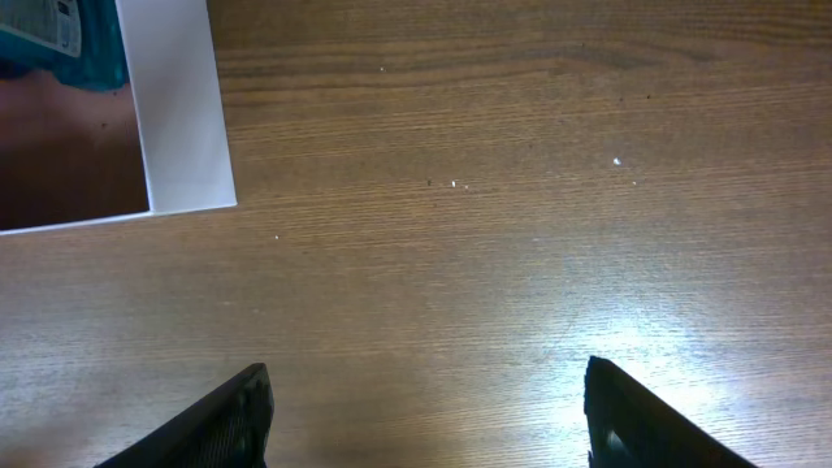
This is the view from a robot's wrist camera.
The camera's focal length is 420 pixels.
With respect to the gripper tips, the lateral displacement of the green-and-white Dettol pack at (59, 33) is 189mm left.
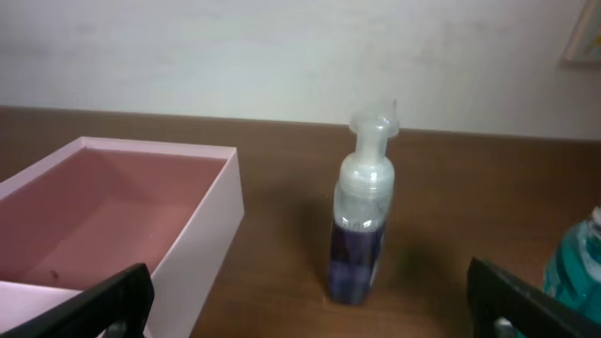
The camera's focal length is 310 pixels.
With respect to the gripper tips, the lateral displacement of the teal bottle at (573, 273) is 141mm right.
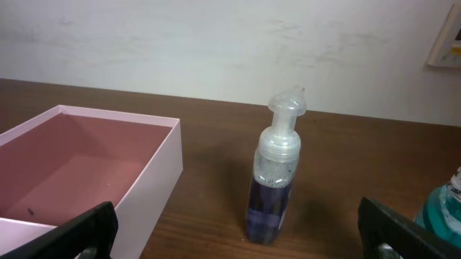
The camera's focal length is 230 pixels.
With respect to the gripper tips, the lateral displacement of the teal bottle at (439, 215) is 142mm right.
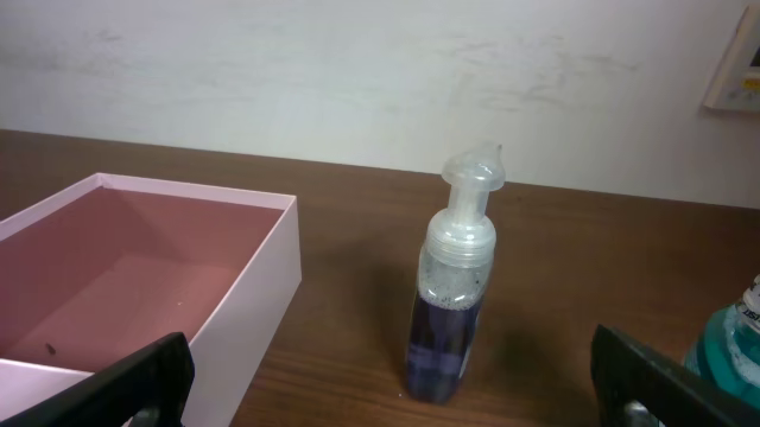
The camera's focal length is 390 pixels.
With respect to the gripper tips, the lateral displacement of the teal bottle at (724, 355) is 142mm right.
